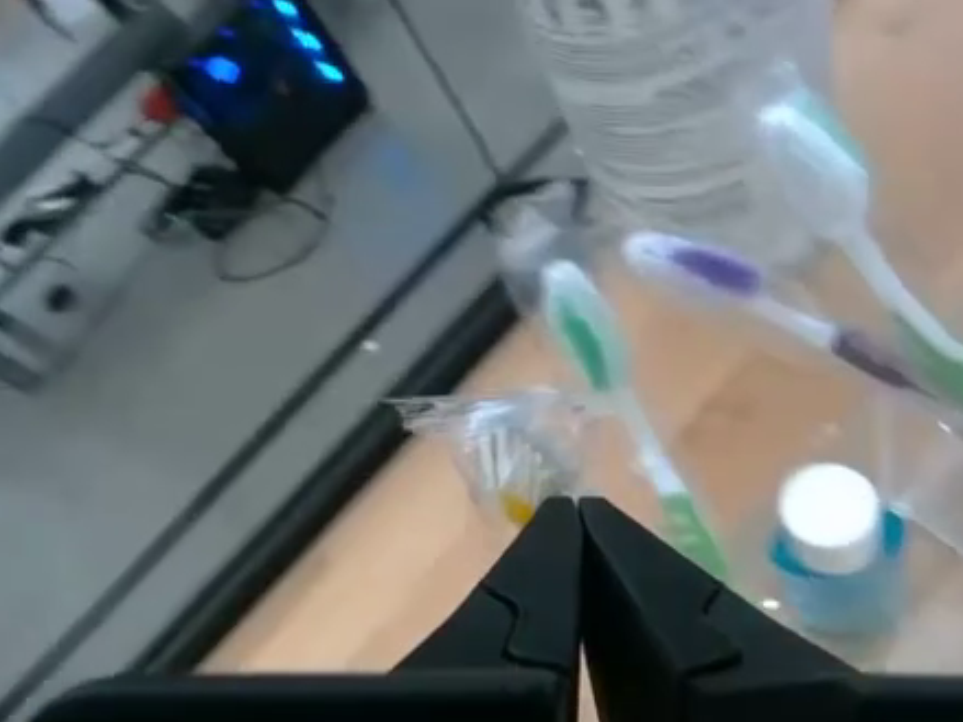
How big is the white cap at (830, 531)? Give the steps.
Physical size ≈ 2.6 cm
Edges: (830, 464), (830, 573)
Apparent size = 573 - 464 = 109 px
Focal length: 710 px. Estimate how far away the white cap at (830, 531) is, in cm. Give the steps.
Depth = focal length · physical size / apparent size = 710 · 2.6 / 109 = 16.9 cm
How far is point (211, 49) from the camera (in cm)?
202.9
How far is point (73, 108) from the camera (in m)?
2.04
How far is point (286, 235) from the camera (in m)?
2.17
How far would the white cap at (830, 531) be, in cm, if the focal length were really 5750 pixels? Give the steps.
Depth = focal length · physical size / apparent size = 5750 · 2.6 / 109 = 137.2 cm
